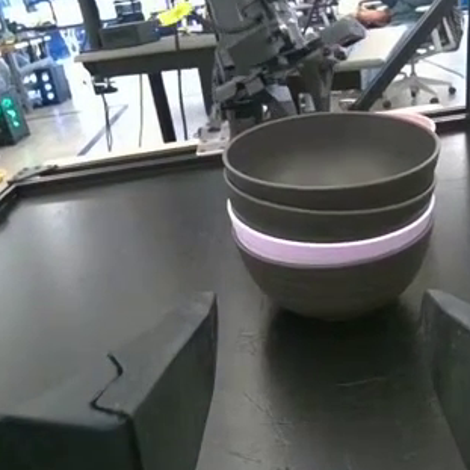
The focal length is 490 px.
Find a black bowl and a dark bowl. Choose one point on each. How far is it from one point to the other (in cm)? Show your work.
Black bowl: pixel (292, 224), depth: about 30.1 cm
Dark bowl: pixel (336, 293), depth: about 32.0 cm
Gap across the image: about 5.4 cm
Depth gap = 32.0 - 30.1 = 1.9 cm
Distance = sqrt(gap across the image^2 + depth gap^2) = sqrt(5.4^2 + 1.9^2) = 5.7 cm
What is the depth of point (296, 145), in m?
0.413
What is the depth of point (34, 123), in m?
4.976
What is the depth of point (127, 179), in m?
0.740
